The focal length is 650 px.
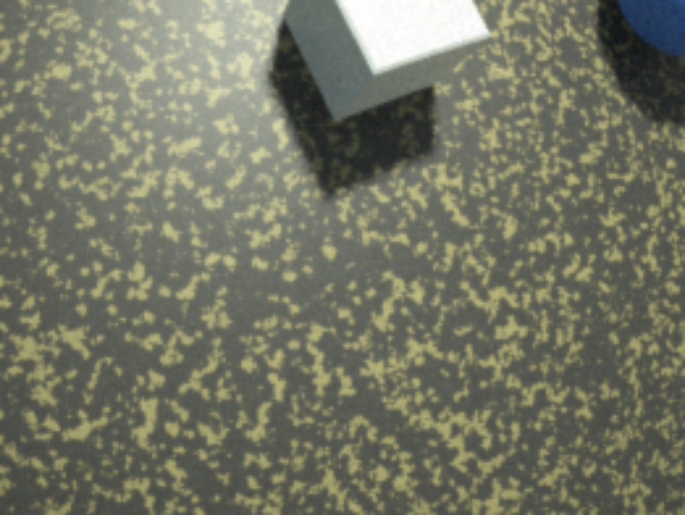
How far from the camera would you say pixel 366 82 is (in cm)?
19.7

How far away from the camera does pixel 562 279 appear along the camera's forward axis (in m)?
0.251

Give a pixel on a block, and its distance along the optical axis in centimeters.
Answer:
(381,19), 19.2 centimeters

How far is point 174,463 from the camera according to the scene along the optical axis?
0.201 metres

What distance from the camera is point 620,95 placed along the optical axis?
0.900 ft

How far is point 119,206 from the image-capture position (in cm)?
20.7

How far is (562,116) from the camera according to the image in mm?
262

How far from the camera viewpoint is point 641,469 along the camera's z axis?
0.827ft
